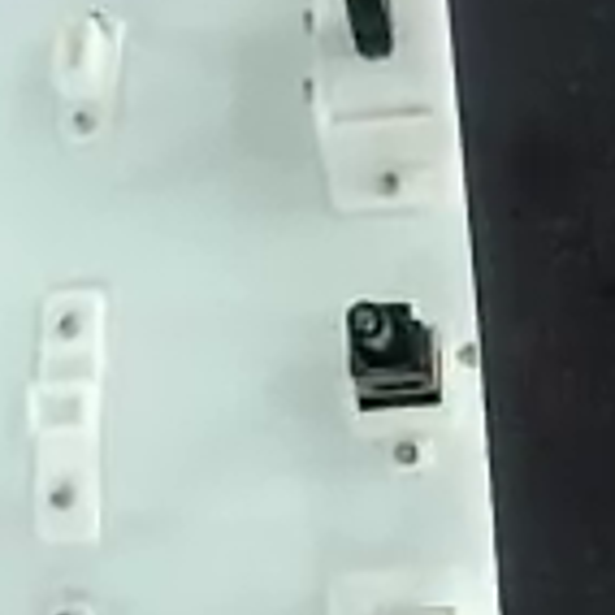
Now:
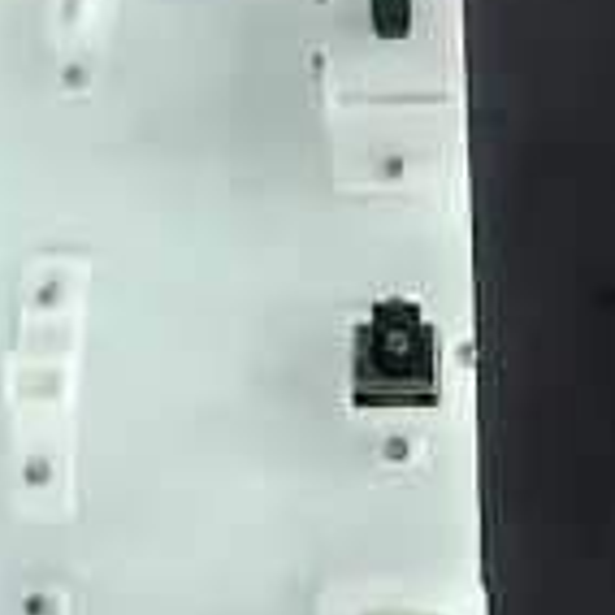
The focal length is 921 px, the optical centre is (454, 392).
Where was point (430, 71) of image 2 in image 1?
[417, 86]
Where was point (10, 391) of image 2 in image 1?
[35, 421]
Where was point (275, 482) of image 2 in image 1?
[289, 493]
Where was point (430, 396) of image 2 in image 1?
[432, 396]
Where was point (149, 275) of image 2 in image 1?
[162, 302]
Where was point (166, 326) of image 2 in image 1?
[180, 350]
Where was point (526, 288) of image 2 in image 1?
[528, 290]
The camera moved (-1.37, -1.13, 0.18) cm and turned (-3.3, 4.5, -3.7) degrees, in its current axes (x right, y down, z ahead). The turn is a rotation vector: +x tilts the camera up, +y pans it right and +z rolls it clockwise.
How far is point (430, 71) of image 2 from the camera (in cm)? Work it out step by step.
In image 1: (417, 86)
Lens distortion: too large to triangulate
Estimated depth: about 18.4 cm
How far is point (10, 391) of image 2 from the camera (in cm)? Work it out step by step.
In image 1: (35, 421)
Lens distortion: too large to triangulate
Estimated depth: about 18.5 cm
